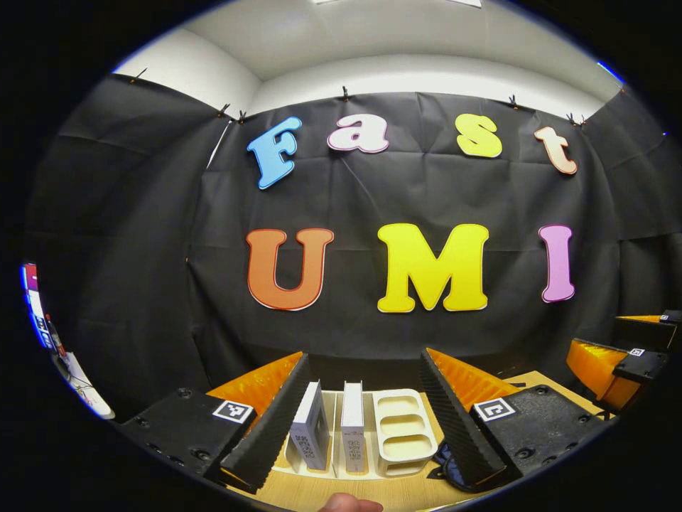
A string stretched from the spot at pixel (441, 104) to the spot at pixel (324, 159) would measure 518 mm.
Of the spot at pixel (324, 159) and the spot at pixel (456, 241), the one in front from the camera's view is the spot at pixel (456, 241).
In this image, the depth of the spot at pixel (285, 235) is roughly 666 mm.
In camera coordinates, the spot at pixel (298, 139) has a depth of 709 mm.
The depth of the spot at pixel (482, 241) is 553 mm.
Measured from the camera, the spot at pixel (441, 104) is 605 mm away.
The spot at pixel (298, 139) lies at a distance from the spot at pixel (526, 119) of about 939 mm.
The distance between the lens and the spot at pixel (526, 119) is 514 mm.
